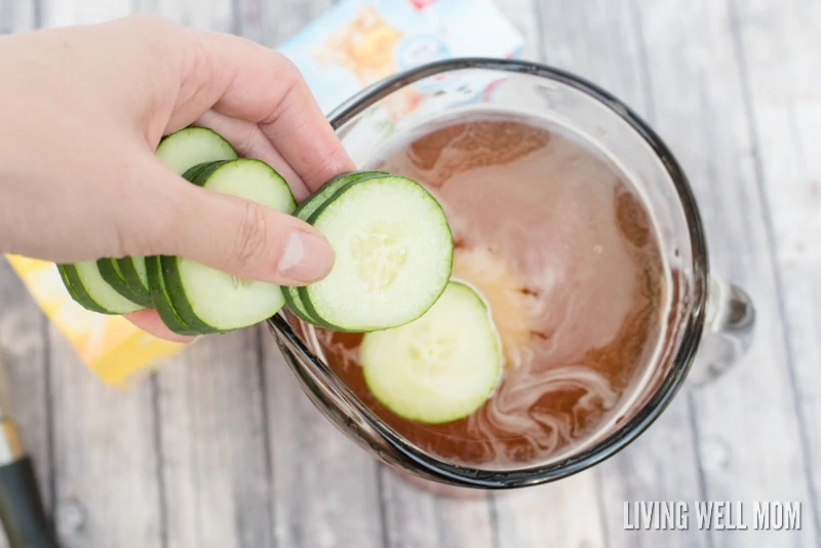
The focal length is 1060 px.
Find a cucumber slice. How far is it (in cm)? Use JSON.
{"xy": [216, 285], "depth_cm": 30.2}
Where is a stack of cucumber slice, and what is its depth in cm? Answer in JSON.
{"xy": [344, 210], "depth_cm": 30.1}
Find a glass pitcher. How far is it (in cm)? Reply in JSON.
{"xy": [662, 194], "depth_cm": 33.3}
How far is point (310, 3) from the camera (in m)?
0.446
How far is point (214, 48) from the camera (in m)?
0.325
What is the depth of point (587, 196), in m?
0.337
